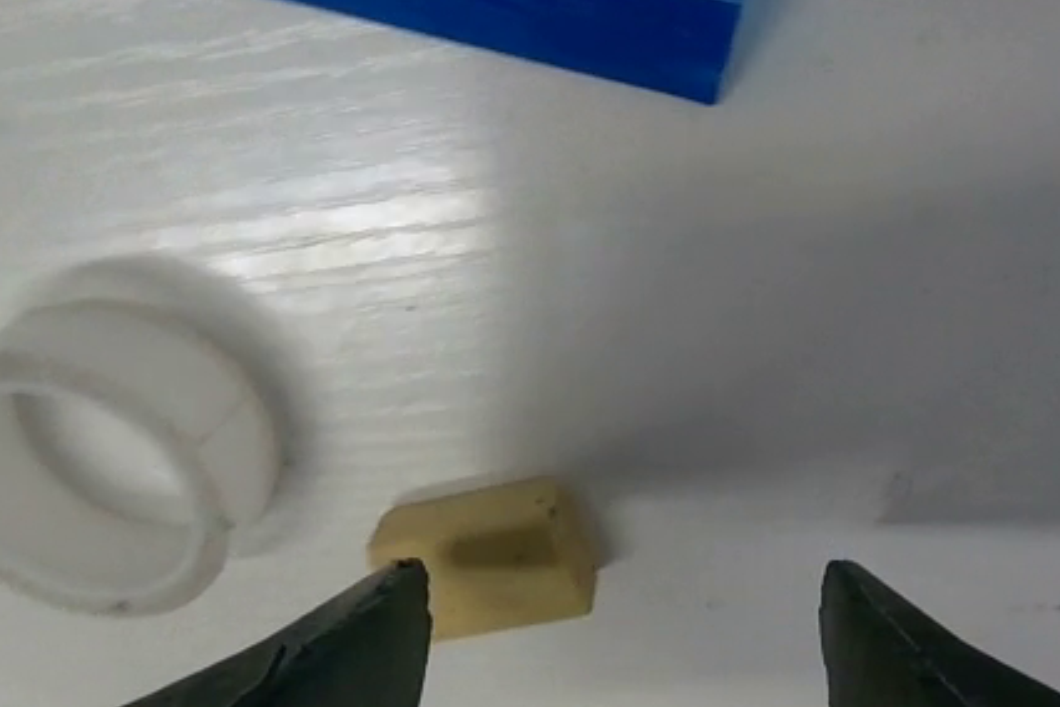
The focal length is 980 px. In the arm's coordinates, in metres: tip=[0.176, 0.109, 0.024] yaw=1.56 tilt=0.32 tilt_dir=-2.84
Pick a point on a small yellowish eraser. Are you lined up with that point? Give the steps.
Small yellowish eraser: at (503, 551)
Where the gripper would land: (635, 513)
Gap right in the image ≈ -0.019 m
Gap up in the image ≈ -0.001 m
Image right, in the arm's axes = (cos(yaw), sin(yaw)) = (cos(1.56), sin(1.56)) = (0.011, 1.000)
Image up, in the arm's axes = (-sin(yaw), cos(yaw)) = (-1.000, 0.011)
Move = gap right · image right + gap up · image up = -0.019 · (0.011, 1.000) + (-0.001) · (-1.000, 0.011) = (0.001, -0.019) m
Goal = tip + move = (0.176, 0.109) + (0.001, -0.019) = (0.177, 0.090) m
Length of the move = √(0.001² + (-0.019)²) = 0.019 m
Lined up (within 0.02 m)? 0.019 < 0.02, so yes
